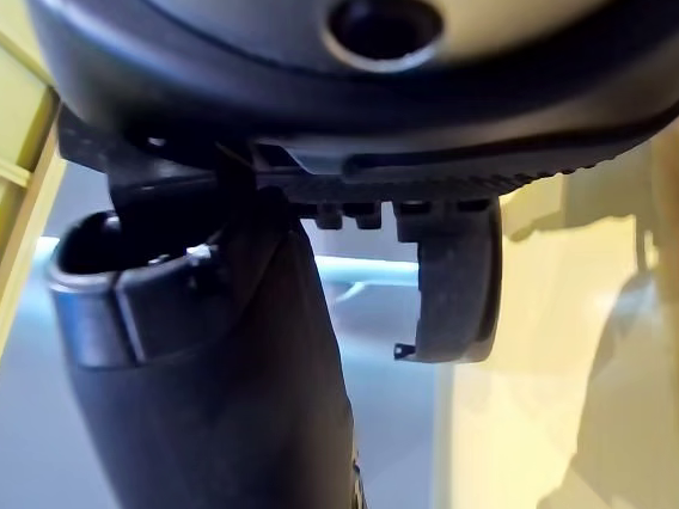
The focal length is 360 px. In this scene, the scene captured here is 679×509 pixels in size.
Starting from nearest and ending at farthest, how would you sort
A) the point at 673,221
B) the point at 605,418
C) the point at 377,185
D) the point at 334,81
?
the point at 334,81 → the point at 377,185 → the point at 673,221 → the point at 605,418

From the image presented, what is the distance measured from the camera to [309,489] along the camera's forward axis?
2.71 inches

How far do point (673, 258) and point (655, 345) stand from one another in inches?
1.31

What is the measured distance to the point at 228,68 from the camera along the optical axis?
2.07 inches

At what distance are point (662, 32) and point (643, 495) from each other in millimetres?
140

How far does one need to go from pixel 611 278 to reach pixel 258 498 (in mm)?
156

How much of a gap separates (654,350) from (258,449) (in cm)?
14.0

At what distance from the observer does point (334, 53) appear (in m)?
0.050

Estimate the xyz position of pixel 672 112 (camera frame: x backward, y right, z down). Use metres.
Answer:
(-0.060, 0.057, -0.024)

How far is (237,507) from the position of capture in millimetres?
60

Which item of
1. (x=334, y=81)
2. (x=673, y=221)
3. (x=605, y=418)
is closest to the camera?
(x=334, y=81)

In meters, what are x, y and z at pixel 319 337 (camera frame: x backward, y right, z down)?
(-0.073, -0.004, 0.017)

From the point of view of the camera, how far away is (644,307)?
13.3 centimetres

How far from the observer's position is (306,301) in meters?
0.069

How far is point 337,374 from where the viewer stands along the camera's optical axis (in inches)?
3.19

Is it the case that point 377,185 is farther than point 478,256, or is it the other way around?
point 478,256

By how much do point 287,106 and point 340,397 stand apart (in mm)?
61

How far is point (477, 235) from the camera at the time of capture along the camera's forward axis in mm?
135

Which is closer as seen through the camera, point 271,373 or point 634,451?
point 271,373

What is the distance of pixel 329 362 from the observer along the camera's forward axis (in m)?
0.077

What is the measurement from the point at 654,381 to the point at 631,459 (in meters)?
0.033

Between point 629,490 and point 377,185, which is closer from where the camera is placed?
point 377,185

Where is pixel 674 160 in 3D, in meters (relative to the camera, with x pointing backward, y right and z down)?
(-0.099, 0.095, -0.026)
